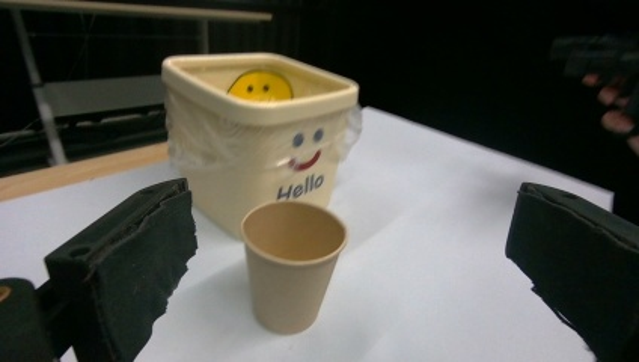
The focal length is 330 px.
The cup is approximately 0.06 m in width.
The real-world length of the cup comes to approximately 0.10 m.
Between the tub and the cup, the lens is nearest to the cup.
